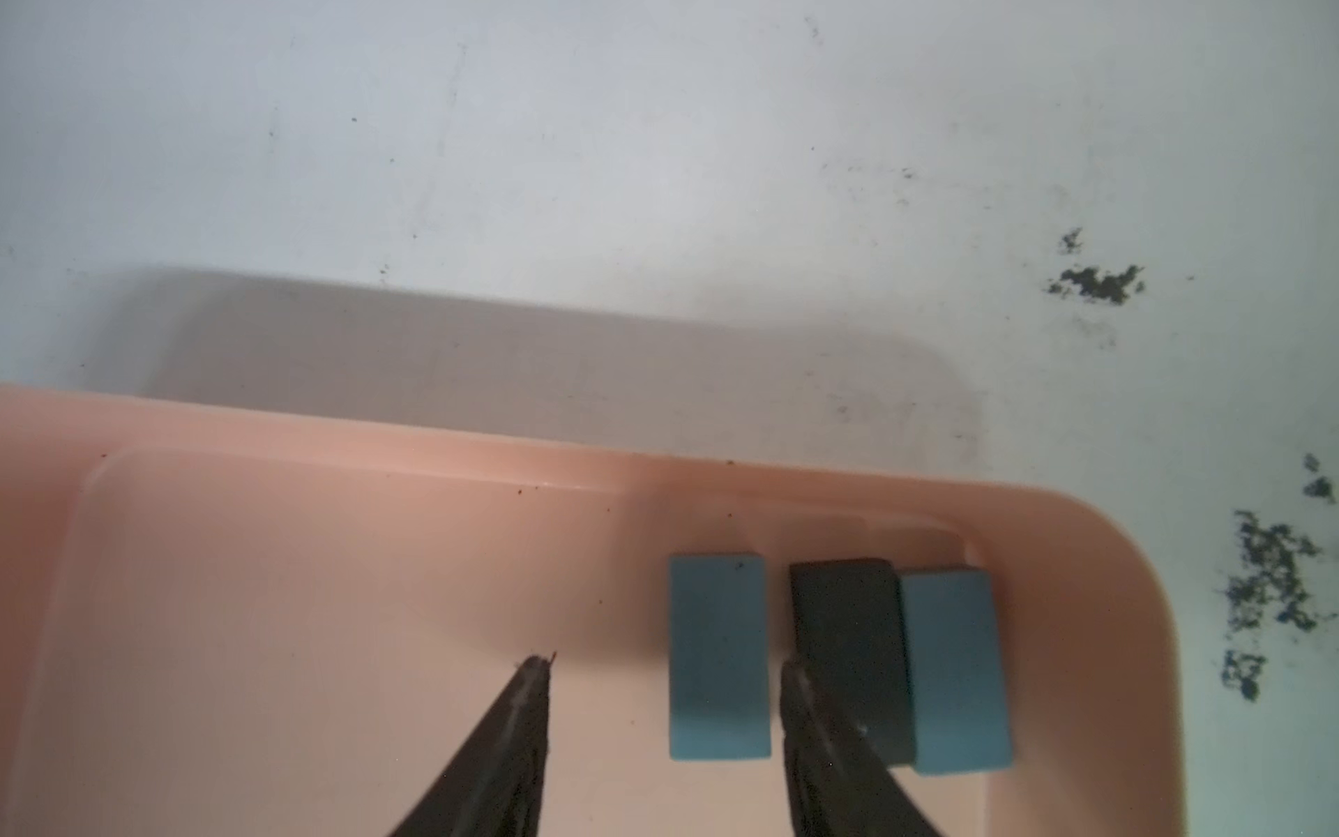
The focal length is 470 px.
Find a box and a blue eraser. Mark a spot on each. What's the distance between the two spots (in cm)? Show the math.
Box: pixel (291, 580), depth ≈ 12.7 cm
Blue eraser: pixel (716, 657), depth ≈ 11.6 cm
Gap in the image plane ≈ 11.5 cm
Depth gap = 12.7 - 11.6 = 1.1 cm
Straight-line distance = √(gap in the image plane² + depth gap²) = √(11.5² + 1.1²) = 11.6 cm
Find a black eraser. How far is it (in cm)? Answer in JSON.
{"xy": [845, 629], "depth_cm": 11.7}
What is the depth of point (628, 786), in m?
0.121
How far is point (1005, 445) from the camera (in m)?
0.135
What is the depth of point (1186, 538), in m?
0.133
